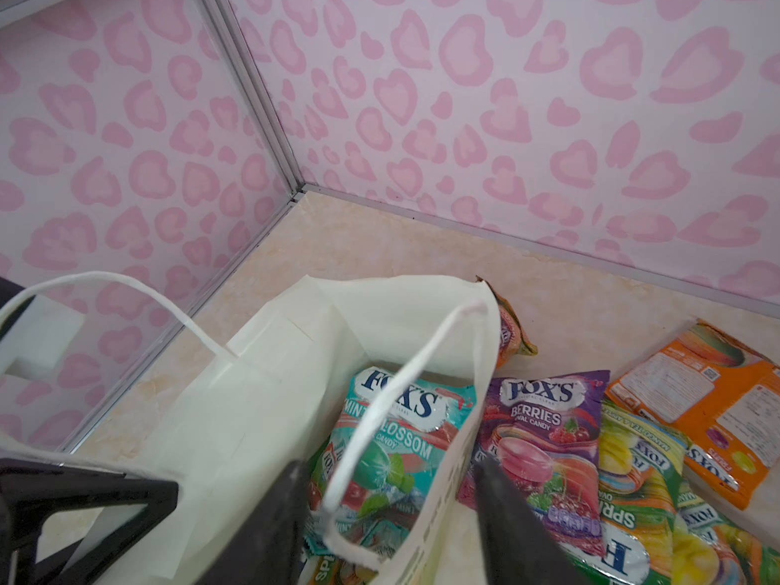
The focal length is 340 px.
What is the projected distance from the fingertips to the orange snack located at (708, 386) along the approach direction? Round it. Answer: approximately 21 cm
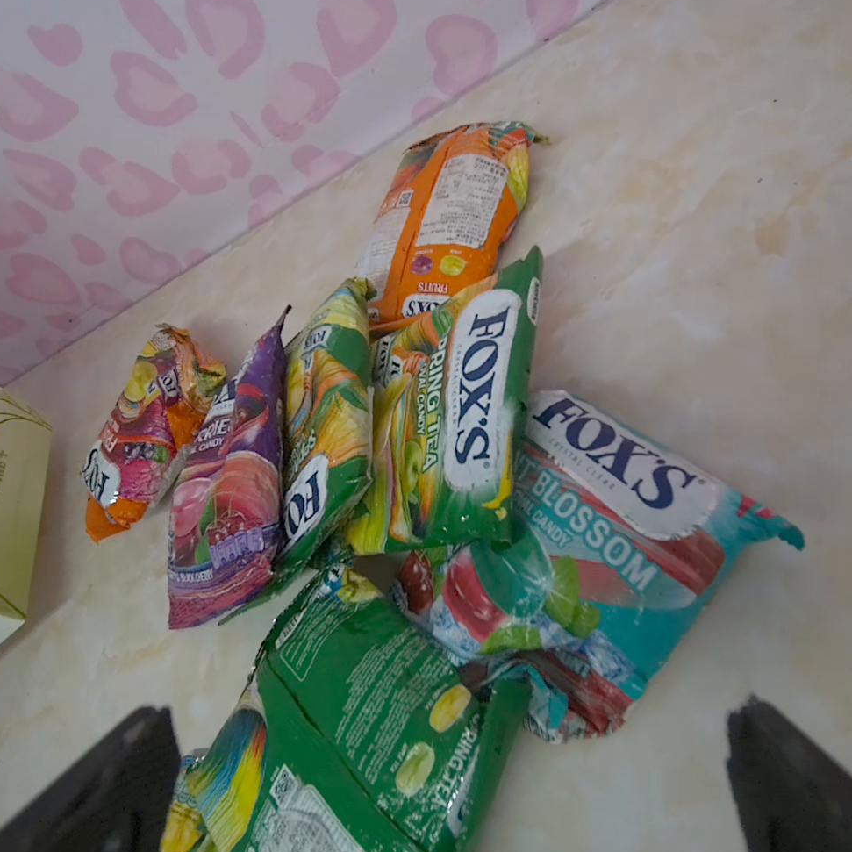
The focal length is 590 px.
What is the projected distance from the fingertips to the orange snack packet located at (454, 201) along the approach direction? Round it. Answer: approximately 31 cm
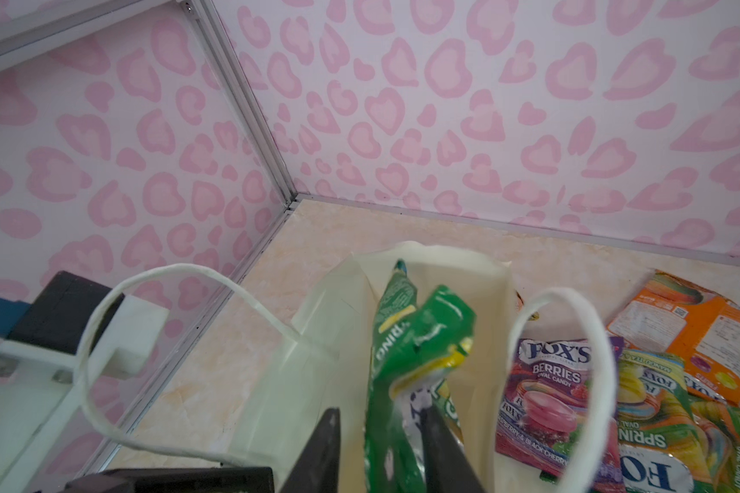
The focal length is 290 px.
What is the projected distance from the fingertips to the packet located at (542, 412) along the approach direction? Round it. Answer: approximately 16 cm
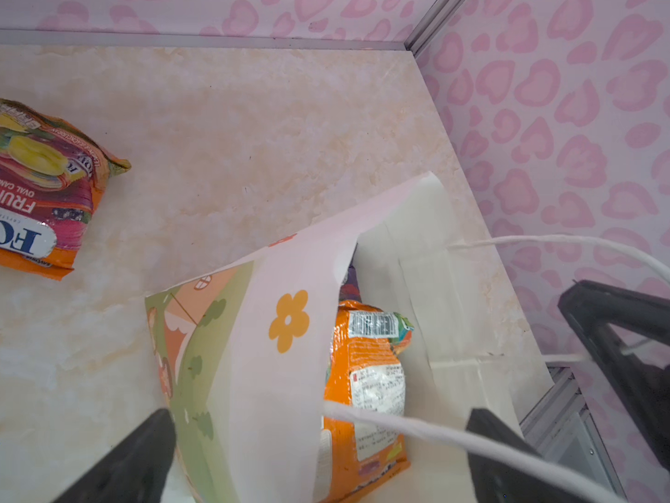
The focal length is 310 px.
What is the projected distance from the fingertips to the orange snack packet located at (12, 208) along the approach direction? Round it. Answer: approximately 19 cm
